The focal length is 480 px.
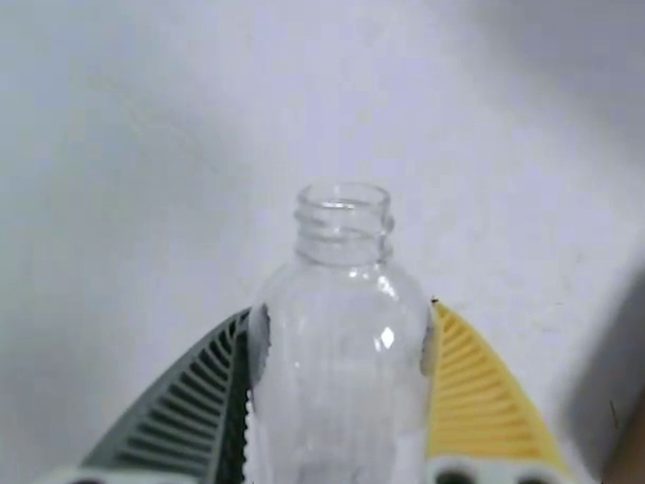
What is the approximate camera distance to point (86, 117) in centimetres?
30.9

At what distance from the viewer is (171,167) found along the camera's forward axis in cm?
30.1

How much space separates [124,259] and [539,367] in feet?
0.811

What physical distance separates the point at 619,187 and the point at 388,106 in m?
0.157

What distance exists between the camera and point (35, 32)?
0.329 m

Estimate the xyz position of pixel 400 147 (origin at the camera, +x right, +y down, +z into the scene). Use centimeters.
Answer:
(5.1, -6.2, 31.1)

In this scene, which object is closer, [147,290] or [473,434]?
[473,434]

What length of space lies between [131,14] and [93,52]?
0.039 m

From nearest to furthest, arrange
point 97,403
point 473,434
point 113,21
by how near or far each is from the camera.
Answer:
point 473,434, point 97,403, point 113,21

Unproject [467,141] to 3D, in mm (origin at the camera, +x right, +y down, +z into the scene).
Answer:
(95, -66, 314)

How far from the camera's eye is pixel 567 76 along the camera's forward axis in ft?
1.090

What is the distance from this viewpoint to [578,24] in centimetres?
34.7

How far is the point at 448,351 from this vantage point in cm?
12.3

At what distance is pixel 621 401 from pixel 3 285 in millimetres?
355

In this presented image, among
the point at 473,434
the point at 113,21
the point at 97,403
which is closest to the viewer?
the point at 473,434

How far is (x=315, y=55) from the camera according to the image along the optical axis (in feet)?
1.085

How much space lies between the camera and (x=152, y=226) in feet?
0.946

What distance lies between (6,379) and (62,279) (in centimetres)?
6.0

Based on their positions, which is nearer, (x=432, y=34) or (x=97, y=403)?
(x=97, y=403)

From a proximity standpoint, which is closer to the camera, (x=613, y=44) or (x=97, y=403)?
(x=97, y=403)

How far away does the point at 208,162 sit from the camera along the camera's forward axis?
0.994 ft

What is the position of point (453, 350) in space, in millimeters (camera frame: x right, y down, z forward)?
(34, 28, 123)

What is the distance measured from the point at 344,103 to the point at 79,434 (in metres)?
0.250
